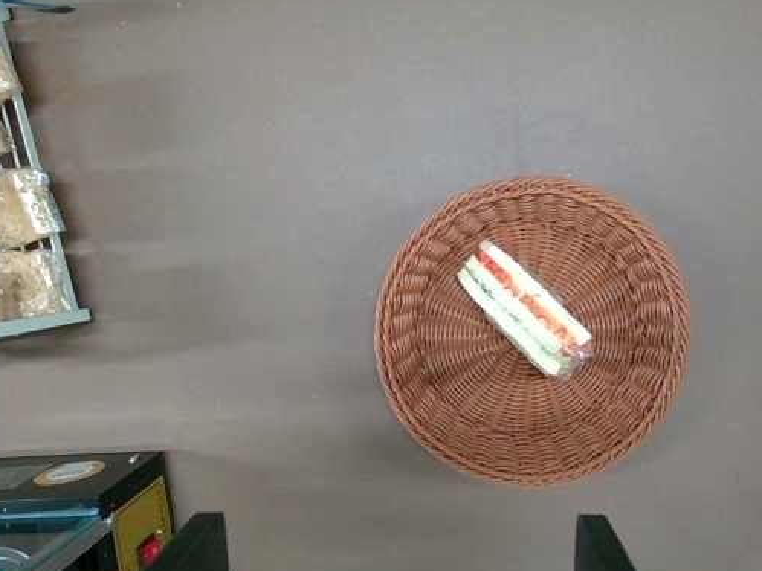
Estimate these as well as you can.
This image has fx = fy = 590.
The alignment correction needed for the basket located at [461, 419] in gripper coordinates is 0.027 metres right and 0.107 metres down.
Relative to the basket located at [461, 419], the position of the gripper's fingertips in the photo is lower.
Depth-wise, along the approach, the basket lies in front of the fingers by 0.428 metres.
